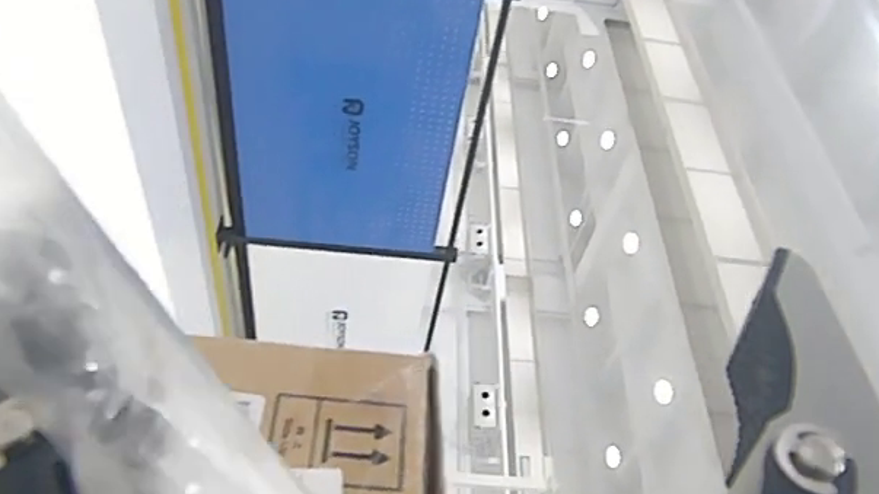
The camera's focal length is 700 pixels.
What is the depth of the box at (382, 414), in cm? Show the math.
Real size ≈ 5.7 cm
Endpoints: (324, 469), (434, 367)
Apparent size = √((434 - 324)² + (469 - 367)²) = 150 px
Distance from the camera = focal length × real size / apparent size = 700 × 5.7 / 150 = 26.6 cm
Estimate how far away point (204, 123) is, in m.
2.875
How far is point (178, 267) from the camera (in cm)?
280.2
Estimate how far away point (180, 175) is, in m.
2.692
